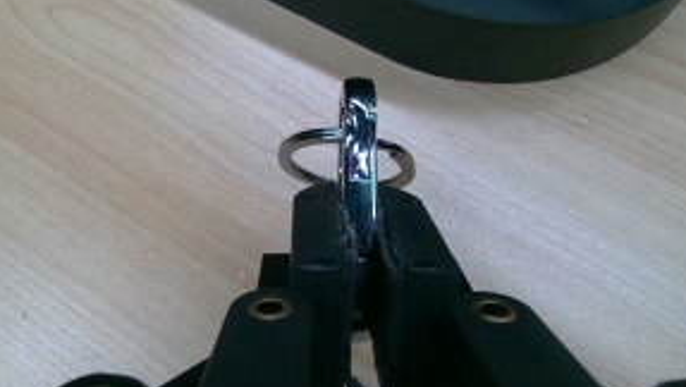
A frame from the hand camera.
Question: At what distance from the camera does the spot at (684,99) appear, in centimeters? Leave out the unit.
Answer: 17.2

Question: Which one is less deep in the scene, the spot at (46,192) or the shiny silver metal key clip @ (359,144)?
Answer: shiny silver metal key clip @ (359,144)

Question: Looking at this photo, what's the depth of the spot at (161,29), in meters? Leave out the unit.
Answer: 0.177

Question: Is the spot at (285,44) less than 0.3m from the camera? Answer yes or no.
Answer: Yes.

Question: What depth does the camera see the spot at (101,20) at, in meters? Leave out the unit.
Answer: 0.178

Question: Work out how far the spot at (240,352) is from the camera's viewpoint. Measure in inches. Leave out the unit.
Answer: 2.5

